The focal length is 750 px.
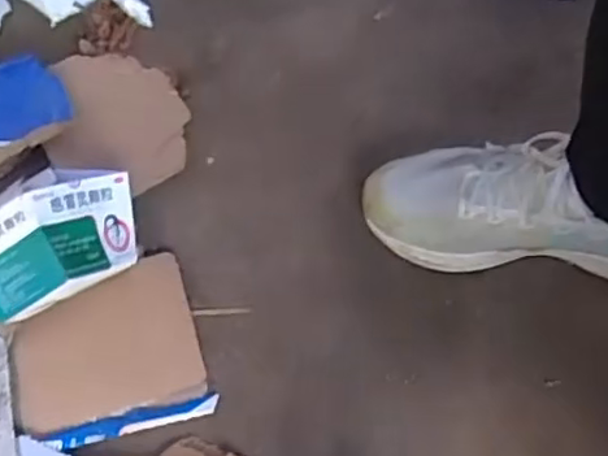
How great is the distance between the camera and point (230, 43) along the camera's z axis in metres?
0.736

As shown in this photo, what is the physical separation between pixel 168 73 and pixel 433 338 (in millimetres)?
359

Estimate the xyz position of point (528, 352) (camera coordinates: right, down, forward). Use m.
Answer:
(0.188, 0.105, 0.642)

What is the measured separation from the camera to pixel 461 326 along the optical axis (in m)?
0.647

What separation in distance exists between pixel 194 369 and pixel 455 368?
21.8cm

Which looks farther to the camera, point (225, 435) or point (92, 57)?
point (92, 57)

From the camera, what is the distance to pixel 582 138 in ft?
1.824

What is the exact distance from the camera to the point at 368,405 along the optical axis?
0.618 m

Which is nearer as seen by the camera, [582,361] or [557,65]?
[582,361]

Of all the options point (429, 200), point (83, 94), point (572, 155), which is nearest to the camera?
point (572, 155)

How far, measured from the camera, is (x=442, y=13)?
770 mm

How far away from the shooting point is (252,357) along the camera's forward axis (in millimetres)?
621

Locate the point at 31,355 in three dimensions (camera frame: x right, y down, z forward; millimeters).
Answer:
(-226, 106, 614)

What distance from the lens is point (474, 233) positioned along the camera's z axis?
2.054 ft

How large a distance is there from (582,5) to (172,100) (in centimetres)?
41.6

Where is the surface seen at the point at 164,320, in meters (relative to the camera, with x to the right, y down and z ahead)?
(-0.118, 0.078, 0.630)

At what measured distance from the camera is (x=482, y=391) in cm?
62.9

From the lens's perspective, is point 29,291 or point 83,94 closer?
point 29,291

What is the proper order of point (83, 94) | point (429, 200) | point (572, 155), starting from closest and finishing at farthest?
1. point (572, 155)
2. point (429, 200)
3. point (83, 94)

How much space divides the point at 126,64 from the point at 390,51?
26.1 cm

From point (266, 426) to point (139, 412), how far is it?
0.104 metres

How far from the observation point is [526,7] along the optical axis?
766 millimetres

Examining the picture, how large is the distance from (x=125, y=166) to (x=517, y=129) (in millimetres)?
369
